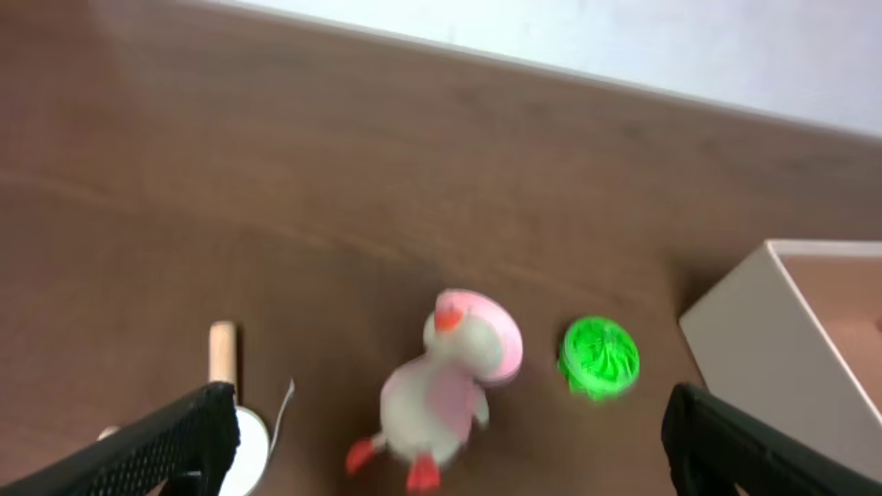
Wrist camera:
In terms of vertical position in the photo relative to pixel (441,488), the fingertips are further up.
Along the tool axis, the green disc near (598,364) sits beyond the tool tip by 16.0 centimetres.
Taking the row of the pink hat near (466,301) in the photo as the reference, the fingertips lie below it.
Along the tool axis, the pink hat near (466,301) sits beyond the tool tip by 16.9 centimetres.
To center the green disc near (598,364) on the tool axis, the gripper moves 10.2 centimetres right and 12.5 centimetres down.
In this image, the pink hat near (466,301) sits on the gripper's right.
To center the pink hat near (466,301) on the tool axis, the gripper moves 1.4 centimetres right and 8.2 centimetres down.
